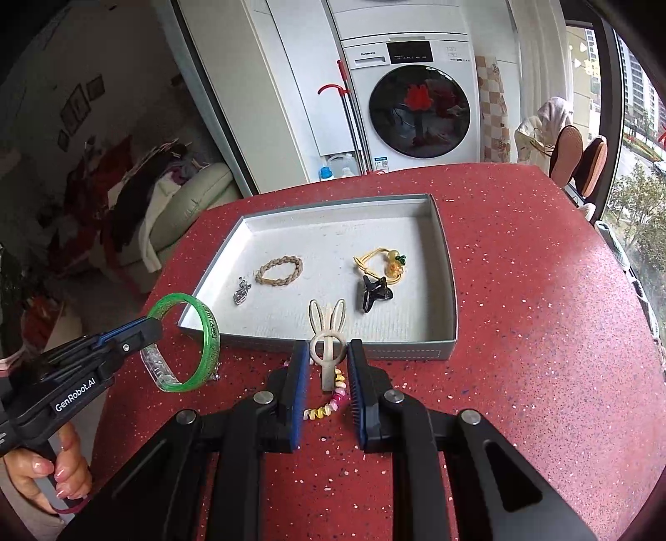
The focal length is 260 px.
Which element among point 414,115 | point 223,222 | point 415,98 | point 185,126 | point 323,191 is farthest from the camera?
point 185,126

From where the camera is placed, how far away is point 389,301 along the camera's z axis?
251 mm

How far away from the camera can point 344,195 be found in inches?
16.56

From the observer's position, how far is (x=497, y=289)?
0.225m

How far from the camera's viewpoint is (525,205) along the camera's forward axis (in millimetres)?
291

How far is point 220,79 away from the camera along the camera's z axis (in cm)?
71.6

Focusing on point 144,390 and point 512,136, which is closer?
point 144,390

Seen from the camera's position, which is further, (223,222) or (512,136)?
(512,136)

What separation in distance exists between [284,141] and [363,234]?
0.833 metres

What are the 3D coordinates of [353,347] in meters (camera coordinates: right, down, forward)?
(0.012, 0.028, 0.111)

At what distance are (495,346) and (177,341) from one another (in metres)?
0.371

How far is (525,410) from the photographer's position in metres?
0.144

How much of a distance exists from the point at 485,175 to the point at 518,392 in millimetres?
372

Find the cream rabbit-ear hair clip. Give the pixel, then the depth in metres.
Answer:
(328, 333), 0.128 metres

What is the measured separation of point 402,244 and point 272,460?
27.1 cm

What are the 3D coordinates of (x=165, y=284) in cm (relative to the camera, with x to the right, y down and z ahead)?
(-29.4, 0.0, 40.3)

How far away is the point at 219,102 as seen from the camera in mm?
805

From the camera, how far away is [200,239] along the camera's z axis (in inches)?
18.41
